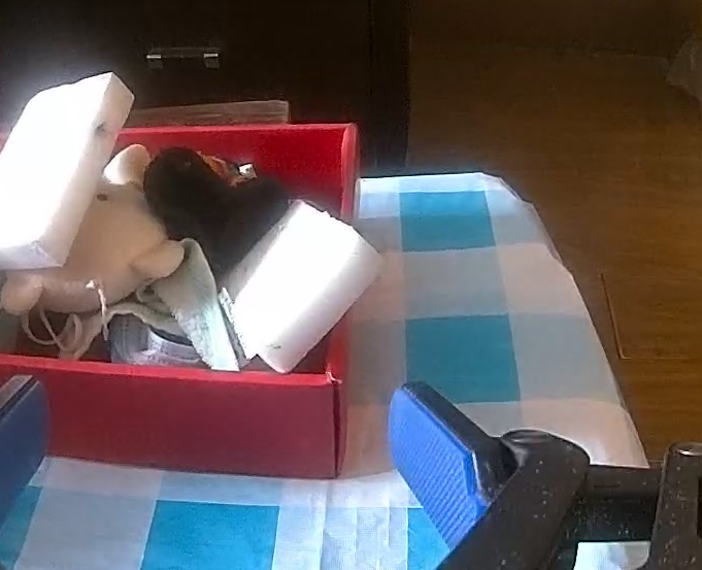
Is the worktop at [448, 326] at a shallower depth than the red box at [108, 412]?
Answer: no
Judging by depth only, is the spot at [691, 429] nearer to the viewer than the spot at [91, 205]?
Answer: no
Is the spot at [596, 103] nearer to the point the photo was taken from than the spot at [78, 280]?
Answer: no
Please compare the spot at [257, 545] and the spot at [340, 48] and say which is nearer to the camera.
Answer: Going with the spot at [257, 545].
Distance of the spot at [169, 345] from camera < 20 cm?
Answer: no
From the spot at [78, 280], how far is the worktop at [448, 326]?
Answer: Somewhere around 18.7 cm.
Give an estimate of the distance between the red box at [108, 412] and the spot at [596, 103].
Answer: Straight line: 97.2 cm.
